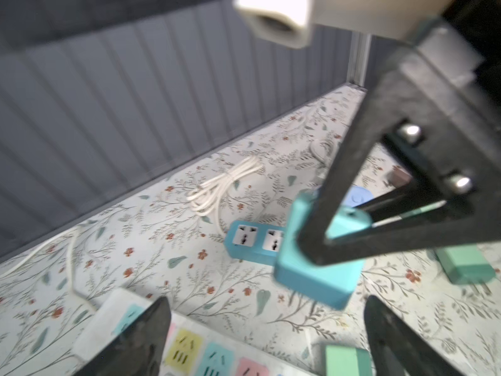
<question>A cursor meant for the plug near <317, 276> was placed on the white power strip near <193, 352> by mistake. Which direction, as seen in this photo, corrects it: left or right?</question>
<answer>Right.</answer>
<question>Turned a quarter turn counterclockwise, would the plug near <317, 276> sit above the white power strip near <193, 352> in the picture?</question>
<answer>Yes.</answer>
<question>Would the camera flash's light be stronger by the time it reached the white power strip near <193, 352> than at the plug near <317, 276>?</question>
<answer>No.</answer>
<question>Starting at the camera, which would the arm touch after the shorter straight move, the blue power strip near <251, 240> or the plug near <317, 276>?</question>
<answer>The plug.</answer>
